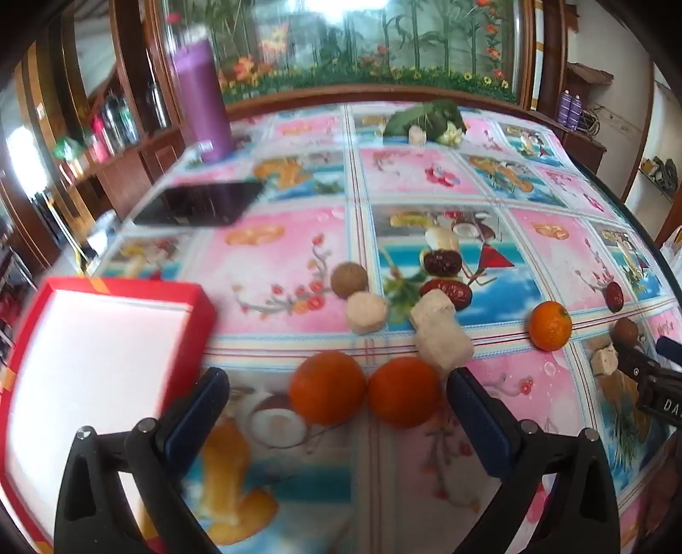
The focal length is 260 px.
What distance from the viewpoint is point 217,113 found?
0.305 m

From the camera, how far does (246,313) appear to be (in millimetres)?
164

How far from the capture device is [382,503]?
9.0 centimetres

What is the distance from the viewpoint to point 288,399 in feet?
0.416

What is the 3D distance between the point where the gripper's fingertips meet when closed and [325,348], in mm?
16

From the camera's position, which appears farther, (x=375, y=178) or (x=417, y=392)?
(x=375, y=178)

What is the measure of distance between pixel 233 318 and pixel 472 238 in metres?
0.192

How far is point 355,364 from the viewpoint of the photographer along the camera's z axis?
111 mm

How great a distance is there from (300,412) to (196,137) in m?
0.429

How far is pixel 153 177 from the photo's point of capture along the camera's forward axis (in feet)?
3.391

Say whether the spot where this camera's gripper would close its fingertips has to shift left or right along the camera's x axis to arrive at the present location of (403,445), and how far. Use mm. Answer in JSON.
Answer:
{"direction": "right", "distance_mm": 32}

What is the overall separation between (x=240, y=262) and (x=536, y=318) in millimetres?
211

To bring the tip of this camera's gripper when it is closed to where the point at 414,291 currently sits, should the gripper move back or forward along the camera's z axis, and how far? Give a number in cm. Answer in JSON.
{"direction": "forward", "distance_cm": 3.4}

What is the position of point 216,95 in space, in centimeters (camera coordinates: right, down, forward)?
(-18.6, -30.6, 28.5)

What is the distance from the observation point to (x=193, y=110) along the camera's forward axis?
28.4 cm

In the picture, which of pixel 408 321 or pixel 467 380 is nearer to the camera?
pixel 467 380

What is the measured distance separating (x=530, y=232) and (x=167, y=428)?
288 mm

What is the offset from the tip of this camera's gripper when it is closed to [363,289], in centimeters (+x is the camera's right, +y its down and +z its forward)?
(1.6, -3.7, 2.6)

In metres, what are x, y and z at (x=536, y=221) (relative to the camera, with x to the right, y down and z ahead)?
(0.204, -0.074, 0.204)

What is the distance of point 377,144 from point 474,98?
40.71 inches

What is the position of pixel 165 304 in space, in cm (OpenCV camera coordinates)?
(-12.4, 0.8, 16.0)

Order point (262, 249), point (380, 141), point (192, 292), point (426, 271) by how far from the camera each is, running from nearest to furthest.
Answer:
point (192, 292) < point (426, 271) < point (262, 249) < point (380, 141)

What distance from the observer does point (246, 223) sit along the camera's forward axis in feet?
0.743

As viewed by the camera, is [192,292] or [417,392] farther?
[192,292]

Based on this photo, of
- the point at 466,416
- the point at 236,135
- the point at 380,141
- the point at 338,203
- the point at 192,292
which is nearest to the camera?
the point at 466,416

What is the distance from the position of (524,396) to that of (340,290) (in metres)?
0.128

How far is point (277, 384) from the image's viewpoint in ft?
0.435
